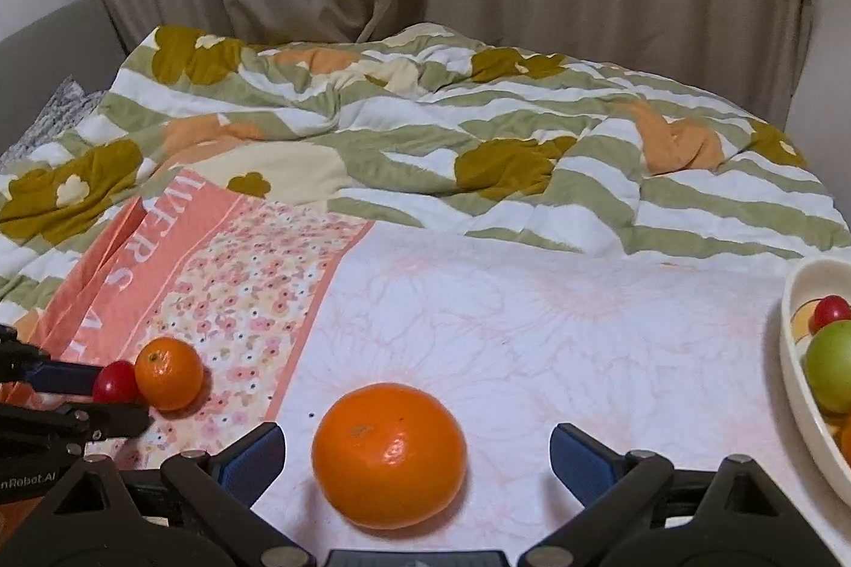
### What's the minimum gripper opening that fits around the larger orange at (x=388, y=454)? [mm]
58 mm

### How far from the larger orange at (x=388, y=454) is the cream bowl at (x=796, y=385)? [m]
0.199 m

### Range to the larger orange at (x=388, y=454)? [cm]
15.2 cm

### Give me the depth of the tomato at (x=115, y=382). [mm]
192 mm

